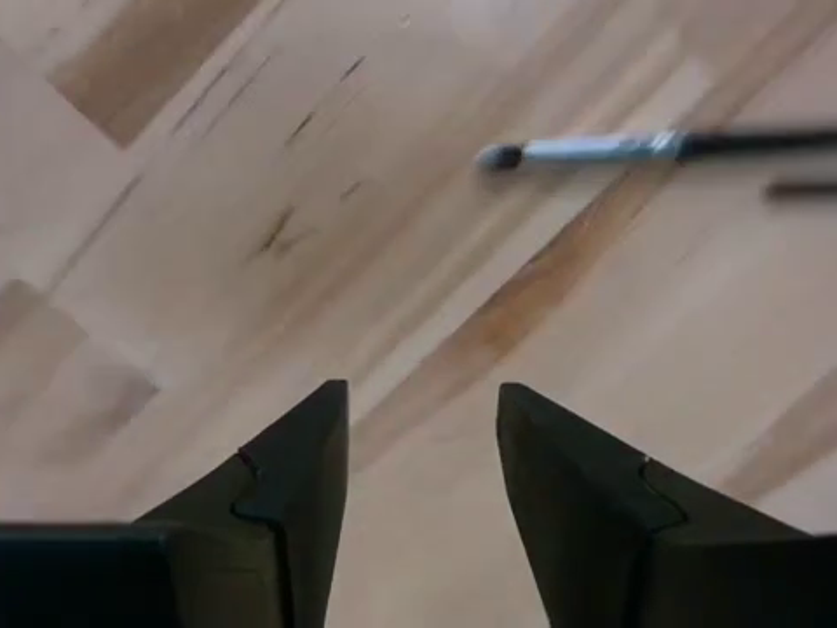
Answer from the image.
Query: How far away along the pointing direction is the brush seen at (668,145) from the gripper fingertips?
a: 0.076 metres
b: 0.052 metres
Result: b
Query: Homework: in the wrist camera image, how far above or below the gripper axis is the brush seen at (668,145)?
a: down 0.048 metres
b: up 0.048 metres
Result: b
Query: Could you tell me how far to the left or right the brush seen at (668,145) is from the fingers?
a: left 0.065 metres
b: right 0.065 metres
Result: b
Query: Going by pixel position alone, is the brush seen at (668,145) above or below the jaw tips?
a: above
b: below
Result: a
